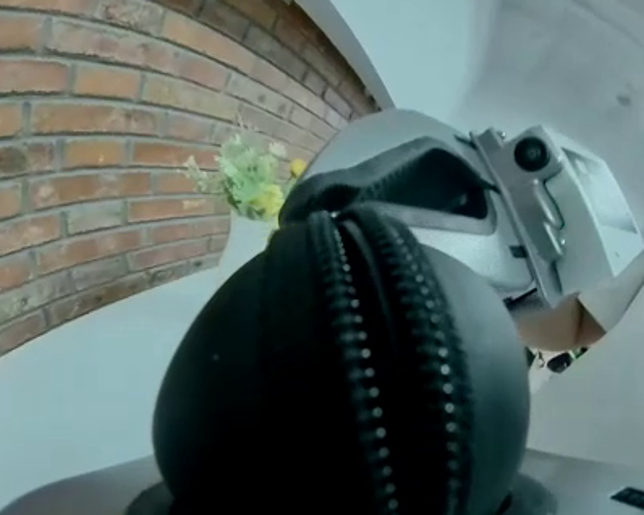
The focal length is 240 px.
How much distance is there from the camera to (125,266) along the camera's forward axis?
18.50 inches

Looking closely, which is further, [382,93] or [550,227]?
[382,93]

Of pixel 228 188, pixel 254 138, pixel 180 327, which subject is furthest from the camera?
pixel 254 138

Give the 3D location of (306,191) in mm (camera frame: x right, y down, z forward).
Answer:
(-4, -18, 68)

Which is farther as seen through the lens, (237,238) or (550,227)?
(237,238)

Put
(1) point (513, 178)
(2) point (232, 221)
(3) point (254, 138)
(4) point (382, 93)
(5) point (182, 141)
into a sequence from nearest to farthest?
(1) point (513, 178) < (2) point (232, 221) < (5) point (182, 141) < (3) point (254, 138) < (4) point (382, 93)

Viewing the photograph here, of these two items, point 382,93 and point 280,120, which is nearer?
point 280,120

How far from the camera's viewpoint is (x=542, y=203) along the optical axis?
0.090 meters

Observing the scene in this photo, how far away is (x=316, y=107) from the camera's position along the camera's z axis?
30.62 inches

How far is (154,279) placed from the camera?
0.556m

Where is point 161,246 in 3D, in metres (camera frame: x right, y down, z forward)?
(-0.381, -0.038, 0.539)

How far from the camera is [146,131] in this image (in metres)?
0.397

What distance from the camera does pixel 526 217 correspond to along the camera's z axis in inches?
3.73

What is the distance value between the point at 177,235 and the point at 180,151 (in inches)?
7.85

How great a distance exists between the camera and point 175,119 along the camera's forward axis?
435mm

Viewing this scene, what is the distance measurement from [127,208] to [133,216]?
0.94 inches

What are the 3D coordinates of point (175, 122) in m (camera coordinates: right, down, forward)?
(-0.285, -0.276, 0.438)

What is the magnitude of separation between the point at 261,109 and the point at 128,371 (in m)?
0.645

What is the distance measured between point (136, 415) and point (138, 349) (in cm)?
13.1

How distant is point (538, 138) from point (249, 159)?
0.354 m

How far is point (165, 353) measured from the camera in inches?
14.54

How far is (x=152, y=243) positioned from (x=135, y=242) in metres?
0.046

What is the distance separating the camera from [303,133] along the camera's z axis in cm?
80.1
